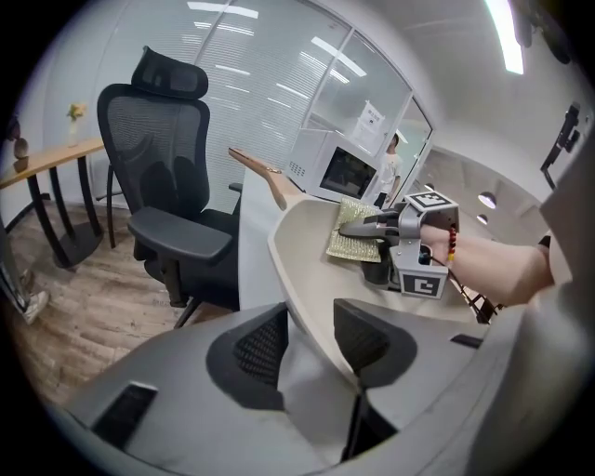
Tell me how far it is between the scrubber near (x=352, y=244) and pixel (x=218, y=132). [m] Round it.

1.40 metres.

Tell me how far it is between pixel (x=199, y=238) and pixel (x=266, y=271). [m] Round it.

0.14 metres.

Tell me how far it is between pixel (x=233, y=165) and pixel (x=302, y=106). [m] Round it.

0.84 metres.

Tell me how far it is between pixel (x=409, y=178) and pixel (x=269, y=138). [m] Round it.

2.42 metres.

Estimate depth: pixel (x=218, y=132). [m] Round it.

0.93 metres.

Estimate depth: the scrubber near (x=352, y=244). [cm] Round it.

22 centimetres.

